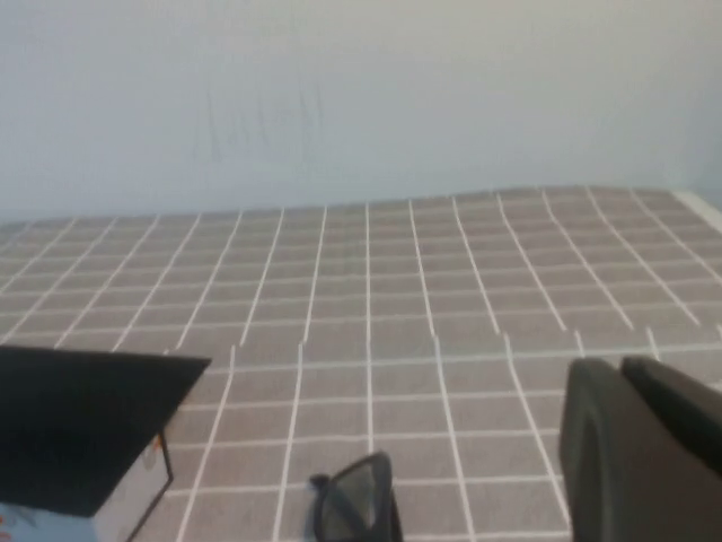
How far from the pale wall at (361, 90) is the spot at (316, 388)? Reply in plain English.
Roughly 38.1 centimeters in a straight line.
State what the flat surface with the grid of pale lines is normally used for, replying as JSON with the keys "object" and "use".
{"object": "grid-patterned surface", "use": "supporting things placed on top of it"}
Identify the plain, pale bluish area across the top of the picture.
It looks like a plain wall or backdrop behind the gridded surface.
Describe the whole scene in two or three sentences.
A grey-brown surface marked with a grid of pale lines stretches back to a plain, pale bluish backdrop. A dark, flat-topped object with a lighter side sits at the left edge, and a blurry dark shape fills the lower right. A small dark, rounded piece pokes up at the bottom near the middle.
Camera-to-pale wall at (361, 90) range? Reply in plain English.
Somewhere near 71.9 centimeters.
